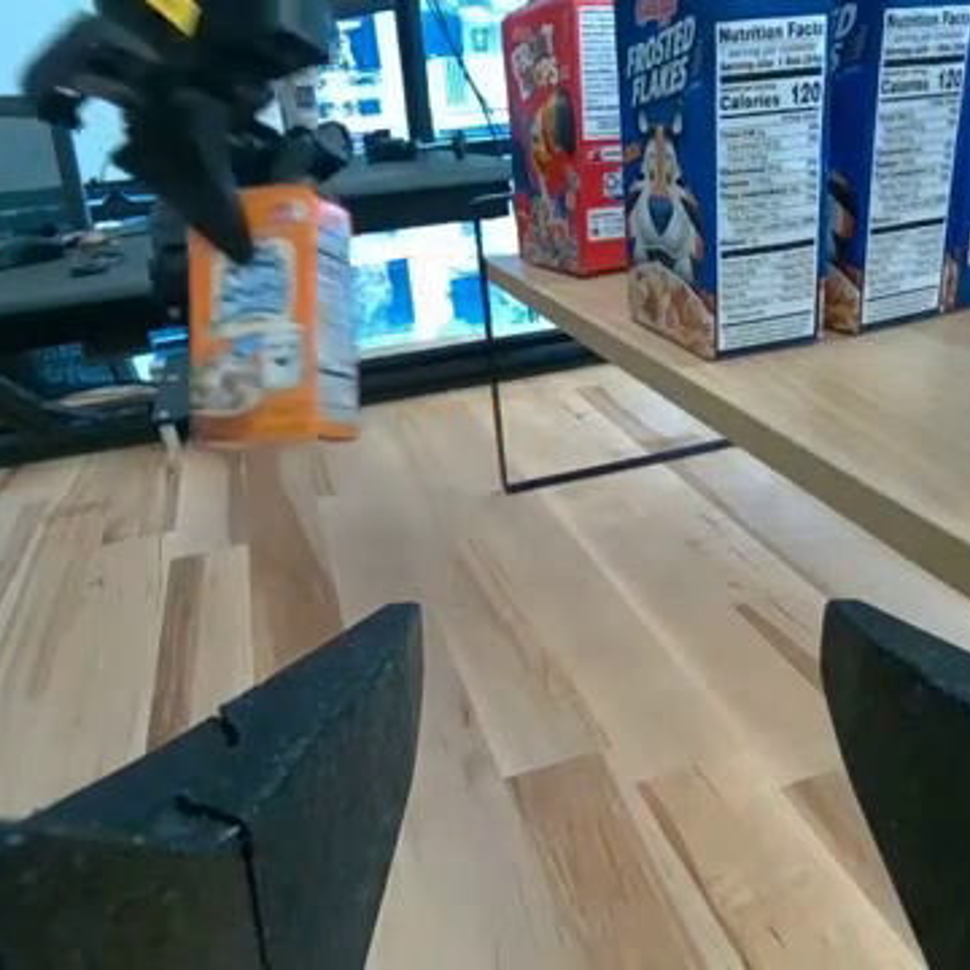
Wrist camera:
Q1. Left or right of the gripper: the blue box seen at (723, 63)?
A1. right

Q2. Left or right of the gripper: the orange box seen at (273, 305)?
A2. left

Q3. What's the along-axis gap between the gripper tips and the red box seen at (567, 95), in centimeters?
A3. 34.6

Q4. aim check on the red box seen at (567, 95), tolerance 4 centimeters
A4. no

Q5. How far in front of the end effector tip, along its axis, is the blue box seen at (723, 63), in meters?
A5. 0.183

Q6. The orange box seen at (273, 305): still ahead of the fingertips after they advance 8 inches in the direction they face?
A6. yes

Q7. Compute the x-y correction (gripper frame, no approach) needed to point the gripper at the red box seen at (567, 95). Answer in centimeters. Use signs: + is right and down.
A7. -0.2, -8.4

